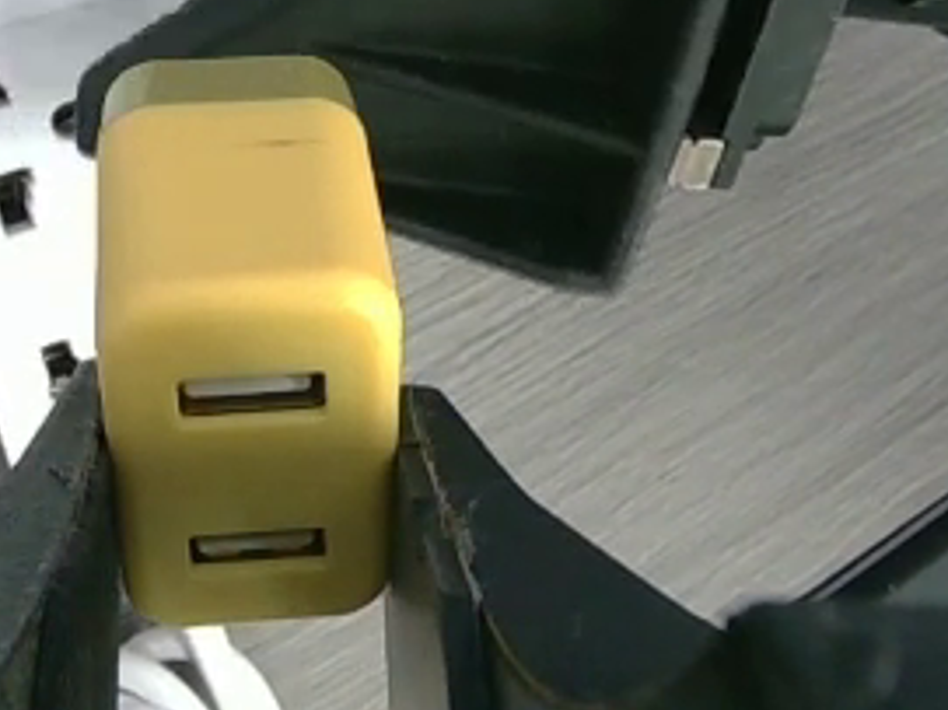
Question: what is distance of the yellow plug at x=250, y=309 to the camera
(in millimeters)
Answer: Roughly 112 mm.

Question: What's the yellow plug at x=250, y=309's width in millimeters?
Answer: Roughly 25 mm.

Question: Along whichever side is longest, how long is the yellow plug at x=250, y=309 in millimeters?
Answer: Roughly 54 mm.

